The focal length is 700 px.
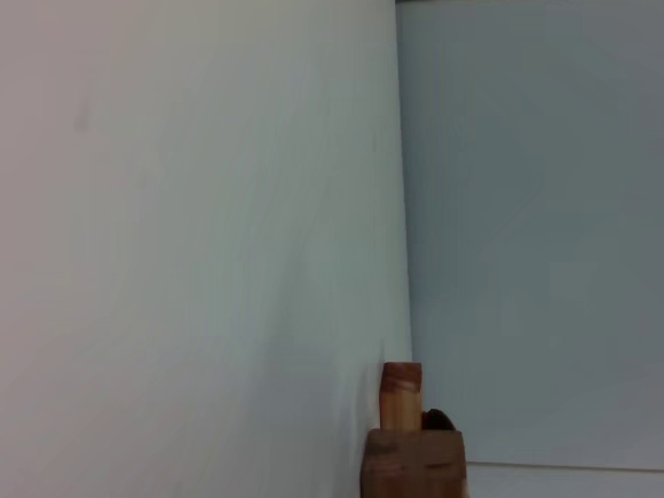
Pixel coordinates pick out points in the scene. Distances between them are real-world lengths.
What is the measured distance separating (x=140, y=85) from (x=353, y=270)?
149mm

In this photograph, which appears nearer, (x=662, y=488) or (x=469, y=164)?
(x=469, y=164)

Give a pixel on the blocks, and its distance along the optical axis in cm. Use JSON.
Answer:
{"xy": [412, 467], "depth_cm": 20.2}

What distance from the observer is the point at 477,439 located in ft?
1.947

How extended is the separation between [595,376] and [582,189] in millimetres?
156

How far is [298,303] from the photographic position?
0.420ft

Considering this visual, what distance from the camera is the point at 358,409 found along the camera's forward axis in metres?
0.209

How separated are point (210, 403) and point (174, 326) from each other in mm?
14

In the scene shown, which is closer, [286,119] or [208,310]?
[208,310]

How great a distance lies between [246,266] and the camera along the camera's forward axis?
95mm

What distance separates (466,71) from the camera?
46.5cm

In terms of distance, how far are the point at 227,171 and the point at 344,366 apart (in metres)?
0.105

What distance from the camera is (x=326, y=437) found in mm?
153

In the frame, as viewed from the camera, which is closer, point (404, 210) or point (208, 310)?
point (208, 310)

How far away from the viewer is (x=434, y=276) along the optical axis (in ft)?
1.749

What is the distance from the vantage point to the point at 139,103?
0.063 meters

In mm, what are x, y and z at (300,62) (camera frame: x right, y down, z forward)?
(-6, -37, 137)

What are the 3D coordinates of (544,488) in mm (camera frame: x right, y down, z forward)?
(181, 204, 604)
